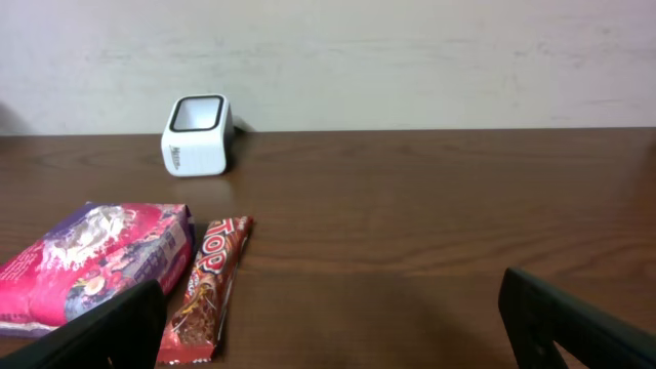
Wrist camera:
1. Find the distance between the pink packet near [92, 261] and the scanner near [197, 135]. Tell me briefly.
It's about 236 millimetres.
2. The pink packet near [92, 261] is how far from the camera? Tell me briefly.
The depth is 255 millimetres.
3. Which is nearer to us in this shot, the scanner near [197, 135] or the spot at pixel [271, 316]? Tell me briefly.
The spot at pixel [271, 316].
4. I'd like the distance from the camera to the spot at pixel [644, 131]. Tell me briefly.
Close to 553 millimetres.
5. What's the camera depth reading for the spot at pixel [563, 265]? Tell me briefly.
It's 312 millimetres away.
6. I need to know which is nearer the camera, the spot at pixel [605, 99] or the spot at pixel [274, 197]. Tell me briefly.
The spot at pixel [274, 197], I think.
